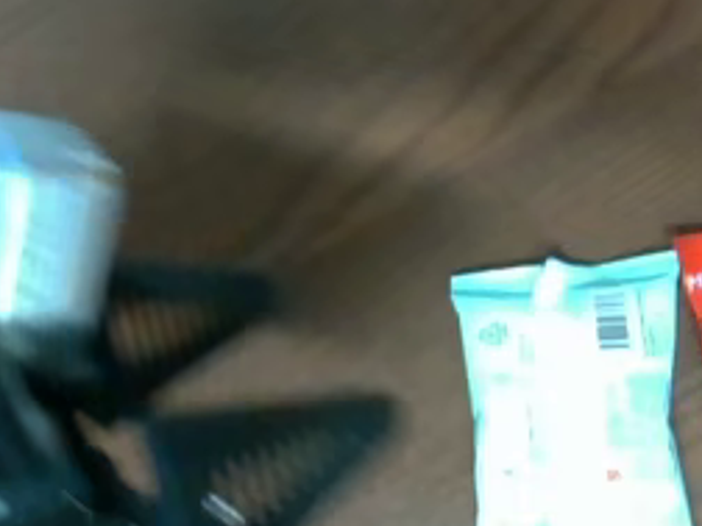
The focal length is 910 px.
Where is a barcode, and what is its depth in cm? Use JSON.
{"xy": [608, 299], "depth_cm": 35.2}
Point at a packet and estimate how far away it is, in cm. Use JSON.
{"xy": [583, 524], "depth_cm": 33.7}
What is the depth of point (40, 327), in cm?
21.0
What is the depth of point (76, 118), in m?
0.466
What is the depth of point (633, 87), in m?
0.371
